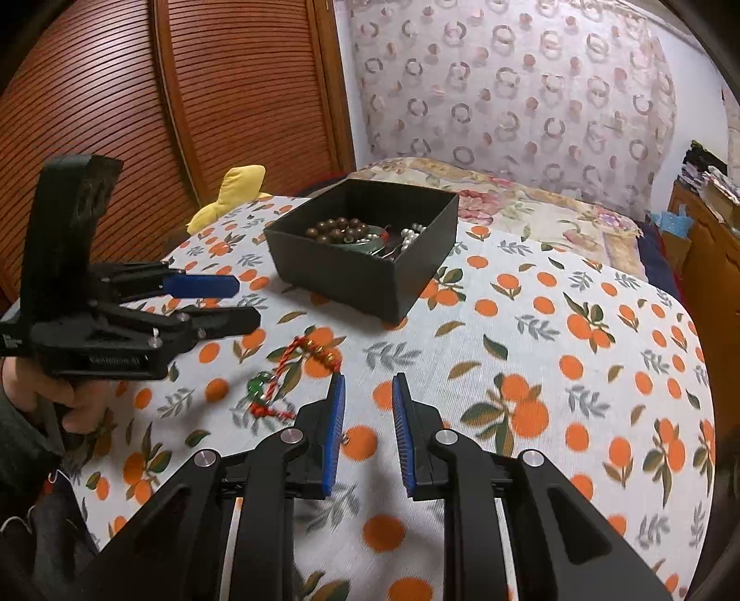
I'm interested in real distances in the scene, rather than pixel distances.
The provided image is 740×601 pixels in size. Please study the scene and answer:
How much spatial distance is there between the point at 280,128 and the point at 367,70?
1341mm

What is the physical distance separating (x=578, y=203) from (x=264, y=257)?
1287mm

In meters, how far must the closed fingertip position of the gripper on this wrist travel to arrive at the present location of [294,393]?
0.070

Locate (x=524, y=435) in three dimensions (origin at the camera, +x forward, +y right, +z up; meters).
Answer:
(0.136, 0.090, -0.071)

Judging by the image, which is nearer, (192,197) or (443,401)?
(443,401)

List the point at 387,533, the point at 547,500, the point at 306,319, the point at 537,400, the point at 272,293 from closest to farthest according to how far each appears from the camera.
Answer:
the point at 547,500, the point at 387,533, the point at 537,400, the point at 306,319, the point at 272,293

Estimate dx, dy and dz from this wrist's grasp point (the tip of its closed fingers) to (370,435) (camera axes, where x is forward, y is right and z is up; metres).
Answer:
(0.022, 0.000, -0.033)

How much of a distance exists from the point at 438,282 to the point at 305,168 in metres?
1.106

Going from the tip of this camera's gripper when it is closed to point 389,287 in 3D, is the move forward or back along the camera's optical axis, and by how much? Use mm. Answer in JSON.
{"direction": "forward", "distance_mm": 54}

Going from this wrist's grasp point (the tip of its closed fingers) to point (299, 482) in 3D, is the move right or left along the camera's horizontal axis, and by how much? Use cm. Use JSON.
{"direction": "left", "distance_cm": 1.9}

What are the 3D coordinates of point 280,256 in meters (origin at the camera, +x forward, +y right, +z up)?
(0.237, -0.077, 0.048)

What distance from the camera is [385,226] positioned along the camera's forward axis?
0.304 m

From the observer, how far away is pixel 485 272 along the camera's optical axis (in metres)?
0.242

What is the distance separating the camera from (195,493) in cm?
5.1

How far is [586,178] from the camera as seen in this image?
1.330m

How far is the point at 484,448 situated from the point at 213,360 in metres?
0.203

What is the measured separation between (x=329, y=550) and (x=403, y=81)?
230.2cm

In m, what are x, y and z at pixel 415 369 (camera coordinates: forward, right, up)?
(0.180, 0.031, -0.037)

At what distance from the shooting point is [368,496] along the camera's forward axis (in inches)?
4.96

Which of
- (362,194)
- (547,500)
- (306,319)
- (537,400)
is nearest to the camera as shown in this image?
(547,500)

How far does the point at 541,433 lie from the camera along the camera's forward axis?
0.134 metres

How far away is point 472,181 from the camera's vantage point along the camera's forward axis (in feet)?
3.747

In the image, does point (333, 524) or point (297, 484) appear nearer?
point (297, 484)

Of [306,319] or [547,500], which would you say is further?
[306,319]

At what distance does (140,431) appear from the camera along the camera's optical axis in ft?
0.509

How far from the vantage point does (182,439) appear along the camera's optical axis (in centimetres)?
15.3

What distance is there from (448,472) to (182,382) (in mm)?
209
